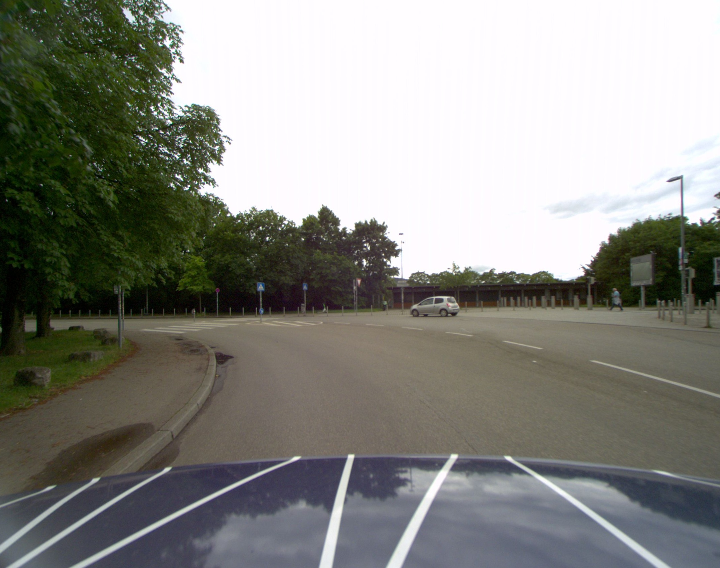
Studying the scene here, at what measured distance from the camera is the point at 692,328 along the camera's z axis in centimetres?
1168

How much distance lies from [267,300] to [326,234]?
42.8 feet

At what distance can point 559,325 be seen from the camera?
14078 millimetres

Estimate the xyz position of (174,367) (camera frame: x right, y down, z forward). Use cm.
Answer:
(-474, 213, 754)

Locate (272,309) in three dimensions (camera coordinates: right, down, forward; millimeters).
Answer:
(-12694, 3662, 43545)

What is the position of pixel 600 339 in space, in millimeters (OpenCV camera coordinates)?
(7400, 1742, 9571)

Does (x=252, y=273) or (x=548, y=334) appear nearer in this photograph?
(x=548, y=334)

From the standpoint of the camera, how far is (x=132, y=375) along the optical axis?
6.73 metres

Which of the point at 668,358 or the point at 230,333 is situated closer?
the point at 668,358

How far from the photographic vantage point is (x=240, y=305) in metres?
44.5

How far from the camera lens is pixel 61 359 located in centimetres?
796

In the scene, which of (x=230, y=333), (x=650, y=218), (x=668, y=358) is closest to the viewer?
(x=668, y=358)

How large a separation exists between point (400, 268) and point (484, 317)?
1029 inches

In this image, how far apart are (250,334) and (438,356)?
1137cm

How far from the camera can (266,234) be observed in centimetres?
3576

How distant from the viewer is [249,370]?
7693 mm

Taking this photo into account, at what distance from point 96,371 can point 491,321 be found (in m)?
16.3

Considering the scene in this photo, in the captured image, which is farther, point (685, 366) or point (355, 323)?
point (355, 323)

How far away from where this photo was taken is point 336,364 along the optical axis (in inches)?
312

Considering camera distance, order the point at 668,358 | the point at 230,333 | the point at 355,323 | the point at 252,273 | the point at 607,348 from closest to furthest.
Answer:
the point at 668,358, the point at 607,348, the point at 230,333, the point at 355,323, the point at 252,273

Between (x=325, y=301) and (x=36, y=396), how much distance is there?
114 ft

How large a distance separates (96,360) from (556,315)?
905 inches

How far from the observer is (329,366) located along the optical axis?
7.67m
